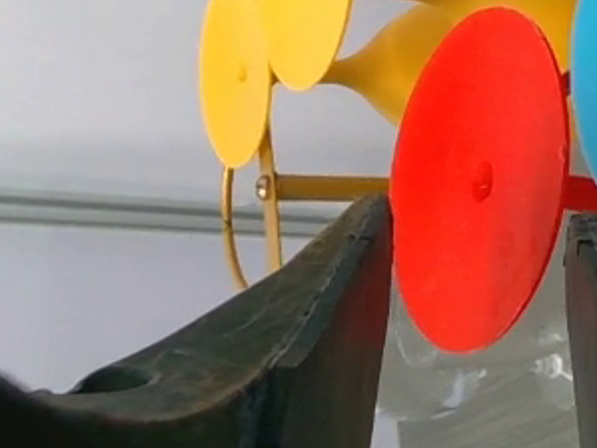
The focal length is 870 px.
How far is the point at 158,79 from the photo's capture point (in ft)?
2.65

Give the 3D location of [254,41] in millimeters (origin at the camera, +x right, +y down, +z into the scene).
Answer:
(-16, -69, 331)

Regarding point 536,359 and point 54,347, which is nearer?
point 536,359

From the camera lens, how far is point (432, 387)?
2.079 ft

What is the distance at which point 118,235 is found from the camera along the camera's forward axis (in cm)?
103.2

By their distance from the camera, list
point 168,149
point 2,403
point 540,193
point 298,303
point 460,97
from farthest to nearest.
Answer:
point 168,149 → point 460,97 → point 540,193 → point 298,303 → point 2,403

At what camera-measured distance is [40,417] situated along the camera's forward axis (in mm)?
45

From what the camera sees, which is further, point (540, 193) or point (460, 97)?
point (460, 97)

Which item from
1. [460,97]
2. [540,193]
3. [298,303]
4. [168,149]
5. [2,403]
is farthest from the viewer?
[168,149]

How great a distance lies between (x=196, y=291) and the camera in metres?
1.04

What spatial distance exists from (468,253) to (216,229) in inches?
34.73

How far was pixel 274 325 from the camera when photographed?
0.10m

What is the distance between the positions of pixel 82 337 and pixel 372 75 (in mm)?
680

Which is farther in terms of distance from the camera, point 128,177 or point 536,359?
point 128,177

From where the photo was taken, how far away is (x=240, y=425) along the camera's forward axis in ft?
0.22

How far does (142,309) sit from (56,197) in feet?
0.49

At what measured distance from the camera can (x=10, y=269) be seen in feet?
3.21

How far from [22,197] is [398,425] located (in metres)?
0.46

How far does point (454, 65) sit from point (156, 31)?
22.83 inches

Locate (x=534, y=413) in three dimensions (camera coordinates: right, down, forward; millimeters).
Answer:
(198, 159, 720)

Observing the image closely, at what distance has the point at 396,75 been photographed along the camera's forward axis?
1.189 feet

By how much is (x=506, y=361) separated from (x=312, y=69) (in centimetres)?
53.9

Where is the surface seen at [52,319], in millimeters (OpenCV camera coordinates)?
(-242, 93, 974)
